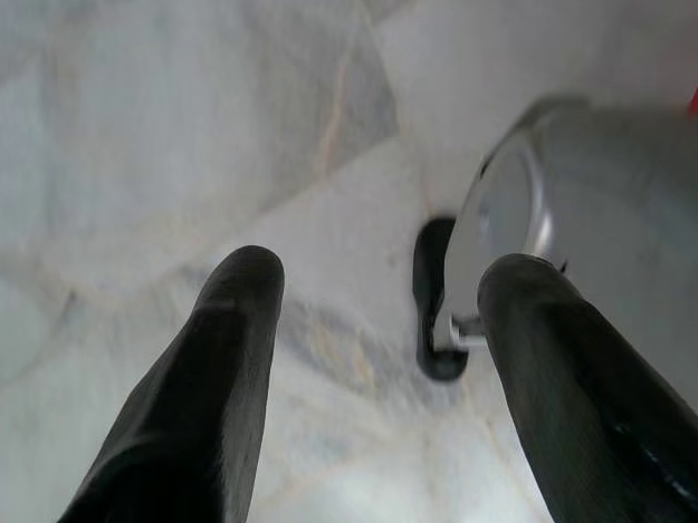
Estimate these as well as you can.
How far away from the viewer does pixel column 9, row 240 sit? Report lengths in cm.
60.2 cm
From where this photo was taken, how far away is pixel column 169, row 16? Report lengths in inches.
22.2 in
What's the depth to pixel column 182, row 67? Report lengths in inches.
22.3 in
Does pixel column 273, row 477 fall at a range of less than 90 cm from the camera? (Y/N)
Y
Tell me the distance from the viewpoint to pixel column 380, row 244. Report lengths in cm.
55.8 cm
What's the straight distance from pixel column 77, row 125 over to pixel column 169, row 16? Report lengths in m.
0.184 m
